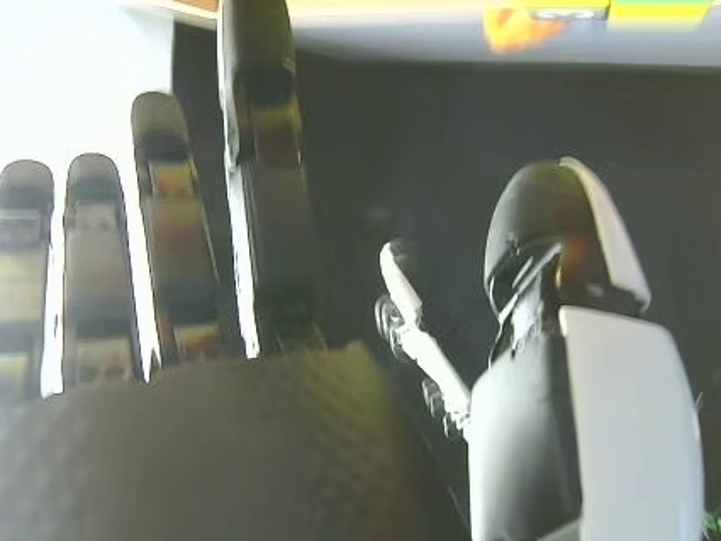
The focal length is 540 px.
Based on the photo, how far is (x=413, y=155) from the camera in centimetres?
82.6

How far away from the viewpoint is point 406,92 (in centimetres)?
82.3

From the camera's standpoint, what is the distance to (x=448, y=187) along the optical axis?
2.717ft

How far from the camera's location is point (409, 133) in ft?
2.707

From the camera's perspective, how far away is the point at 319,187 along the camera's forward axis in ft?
2.689

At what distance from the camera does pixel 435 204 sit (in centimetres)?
82.9
